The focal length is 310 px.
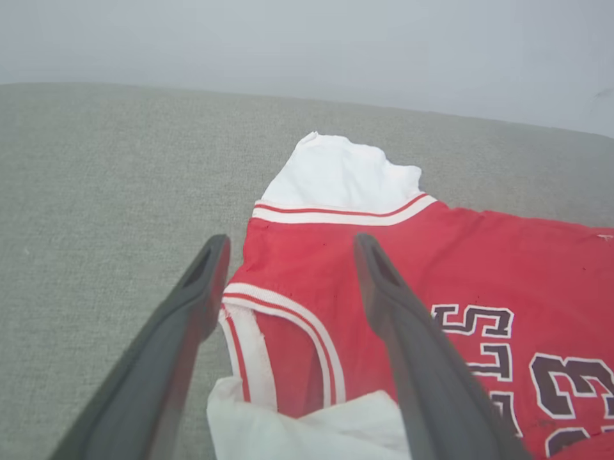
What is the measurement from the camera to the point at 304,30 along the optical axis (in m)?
0.496

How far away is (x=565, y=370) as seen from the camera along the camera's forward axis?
0.762ft

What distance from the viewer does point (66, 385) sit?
0.175m

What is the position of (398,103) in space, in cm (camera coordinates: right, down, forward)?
(17.9, -25.2, 61.5)

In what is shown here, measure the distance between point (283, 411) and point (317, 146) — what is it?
0.236 metres

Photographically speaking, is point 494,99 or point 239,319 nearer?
point 239,319

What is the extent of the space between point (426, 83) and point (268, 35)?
307 millimetres

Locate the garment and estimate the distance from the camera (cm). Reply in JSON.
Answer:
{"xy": [535, 268], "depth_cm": 28.4}

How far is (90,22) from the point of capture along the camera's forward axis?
452 mm

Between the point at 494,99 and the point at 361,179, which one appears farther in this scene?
the point at 494,99

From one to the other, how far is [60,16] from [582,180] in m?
0.772

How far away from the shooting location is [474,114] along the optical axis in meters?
0.654

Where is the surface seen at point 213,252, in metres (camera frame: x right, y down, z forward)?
(-0.027, 0.006, 0.092)

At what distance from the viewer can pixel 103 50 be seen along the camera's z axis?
1.590ft

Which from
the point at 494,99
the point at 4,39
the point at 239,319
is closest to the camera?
the point at 239,319

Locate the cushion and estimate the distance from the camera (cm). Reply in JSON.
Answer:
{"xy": [24, 223], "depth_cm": 23.4}

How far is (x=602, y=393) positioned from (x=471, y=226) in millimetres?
158

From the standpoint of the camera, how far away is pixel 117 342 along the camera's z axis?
0.632 feet

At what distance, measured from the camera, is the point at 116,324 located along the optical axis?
7.83 inches
